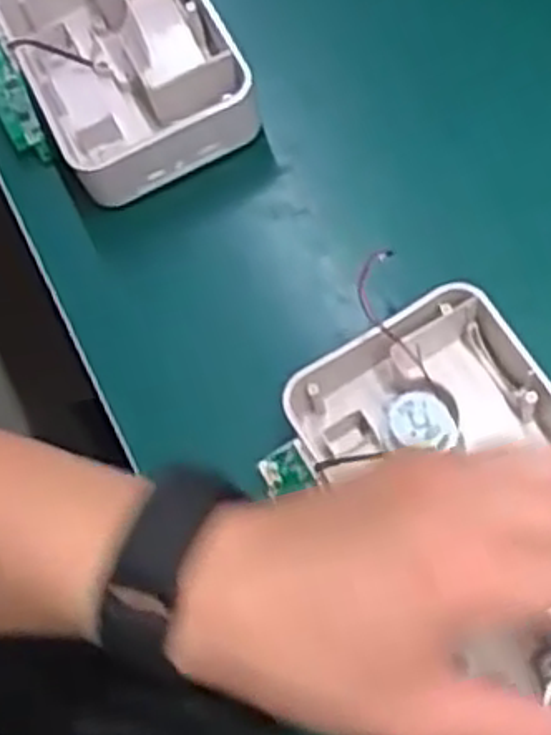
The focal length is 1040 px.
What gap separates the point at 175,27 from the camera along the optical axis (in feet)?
1.949

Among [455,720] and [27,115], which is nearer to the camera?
[455,720]

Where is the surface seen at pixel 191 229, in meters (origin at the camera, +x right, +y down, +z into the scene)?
(-0.046, -0.075, 0.566)

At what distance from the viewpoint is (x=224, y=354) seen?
62.9 cm

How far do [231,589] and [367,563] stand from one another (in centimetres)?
4.0

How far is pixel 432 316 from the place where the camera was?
446mm

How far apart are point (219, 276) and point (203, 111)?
11.5 cm

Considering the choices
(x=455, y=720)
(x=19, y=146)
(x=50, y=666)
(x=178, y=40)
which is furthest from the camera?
(x=178, y=40)

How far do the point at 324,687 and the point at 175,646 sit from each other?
0.046 meters

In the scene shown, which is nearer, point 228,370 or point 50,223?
point 50,223

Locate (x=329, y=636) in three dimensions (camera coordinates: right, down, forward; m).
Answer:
(0.015, 0.076, 0.291)

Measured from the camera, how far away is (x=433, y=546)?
0.950ft

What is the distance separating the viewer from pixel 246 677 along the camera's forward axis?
0.991ft

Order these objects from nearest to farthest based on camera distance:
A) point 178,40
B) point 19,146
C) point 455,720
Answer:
point 455,720, point 19,146, point 178,40

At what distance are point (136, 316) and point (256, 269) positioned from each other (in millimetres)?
80

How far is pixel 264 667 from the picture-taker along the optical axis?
298mm

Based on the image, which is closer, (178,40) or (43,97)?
(43,97)

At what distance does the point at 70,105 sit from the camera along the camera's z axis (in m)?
0.556

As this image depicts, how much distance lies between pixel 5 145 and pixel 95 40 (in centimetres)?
7.3

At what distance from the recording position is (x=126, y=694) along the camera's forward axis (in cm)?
33.5

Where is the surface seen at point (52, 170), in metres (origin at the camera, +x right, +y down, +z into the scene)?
(-0.116, -0.103, 0.544)

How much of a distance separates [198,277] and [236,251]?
0.030 meters

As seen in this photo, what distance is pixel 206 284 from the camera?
594 millimetres
